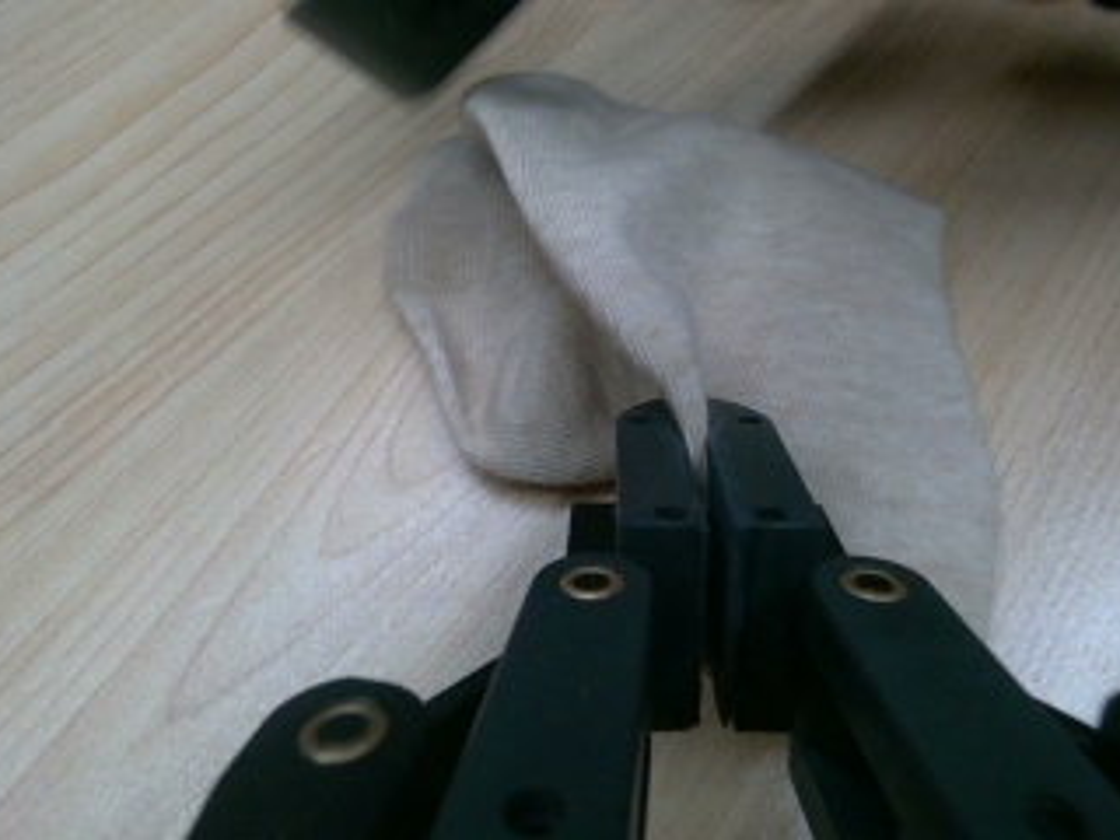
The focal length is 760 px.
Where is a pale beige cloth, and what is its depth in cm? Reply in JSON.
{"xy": [642, 253], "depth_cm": 11.2}
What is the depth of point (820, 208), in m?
0.132
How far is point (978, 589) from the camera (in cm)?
10.5
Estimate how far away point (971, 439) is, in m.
0.110
